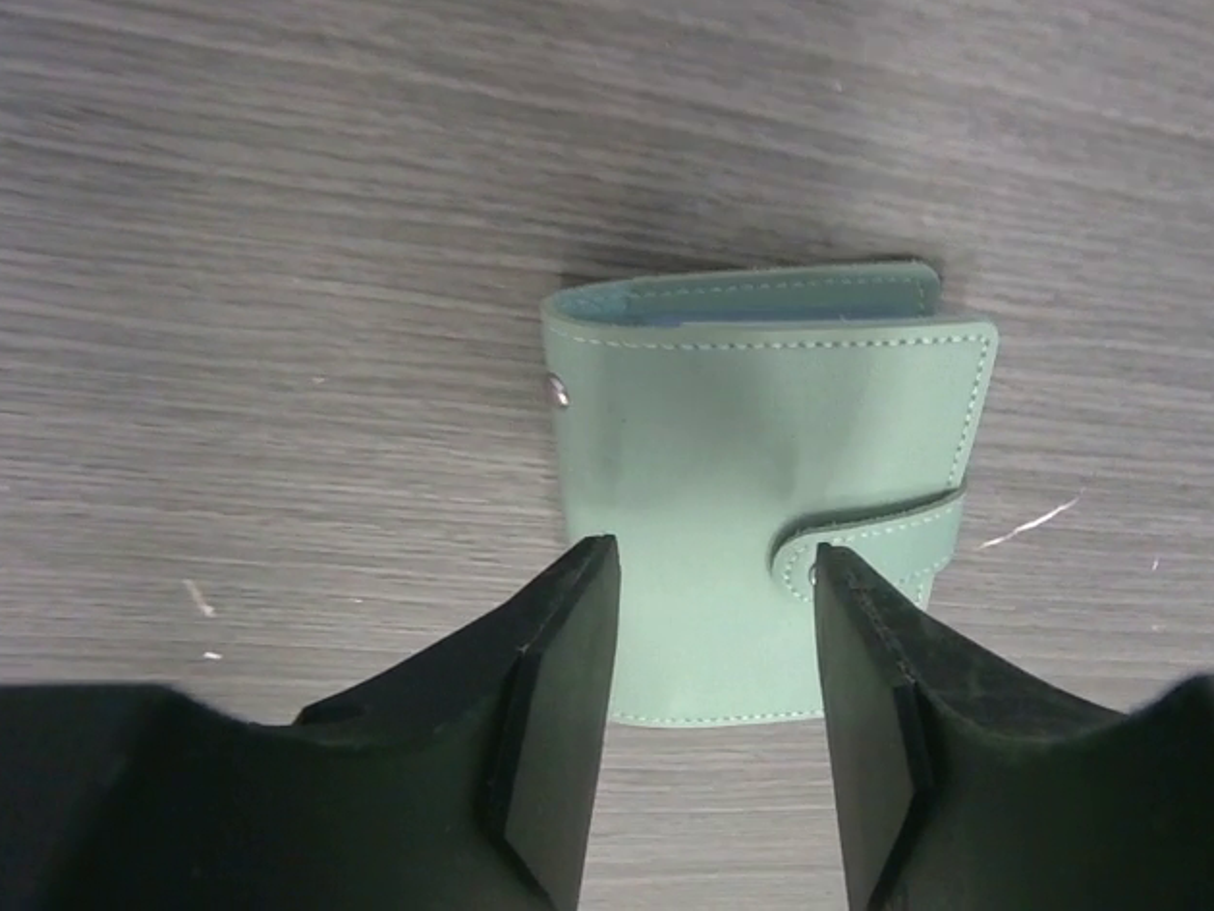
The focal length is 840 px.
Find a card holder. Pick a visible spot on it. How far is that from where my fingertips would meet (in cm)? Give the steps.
Where the fingertips would meet: at (709, 553), depth ≈ 14.9 cm
Card holder: at (771, 390), depth ≈ 14.5 cm
Forward = object depth - fingertip depth = 14.5 - 14.9 = -0.4 cm
Right of the fingertips ≈ 1.1 cm
Down from the fingertips ≈ -2.9 cm
Straight-line distance = sqrt(forward^2 + right^2 + down^2) = sqrt((-0.4)^2 + 1.1^2 + (-2.9)^2) = 3.1 cm
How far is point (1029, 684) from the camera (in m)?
0.081
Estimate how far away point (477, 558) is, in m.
0.183
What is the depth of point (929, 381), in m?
0.150
